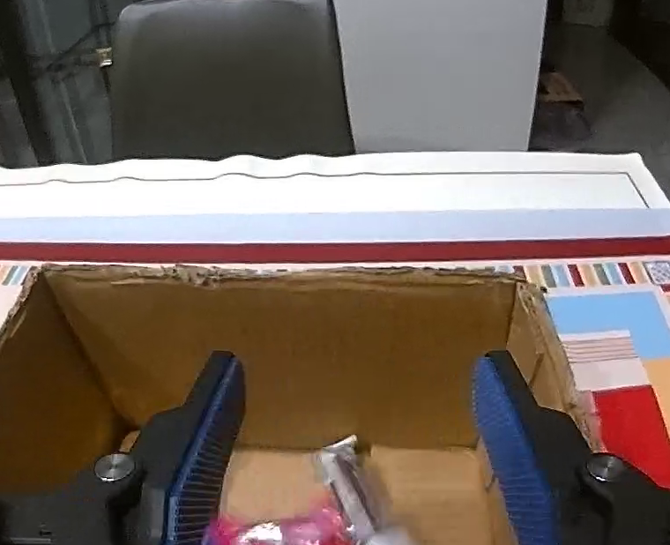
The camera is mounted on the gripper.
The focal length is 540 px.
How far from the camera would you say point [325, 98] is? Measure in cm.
78.2 centimeters.
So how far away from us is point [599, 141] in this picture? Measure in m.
1.931 meters.
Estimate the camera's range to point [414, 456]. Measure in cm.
31.3 centimeters.
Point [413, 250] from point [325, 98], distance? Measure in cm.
40.8 centimeters.
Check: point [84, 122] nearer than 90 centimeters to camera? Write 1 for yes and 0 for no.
0
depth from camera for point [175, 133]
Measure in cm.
81.7 centimeters.
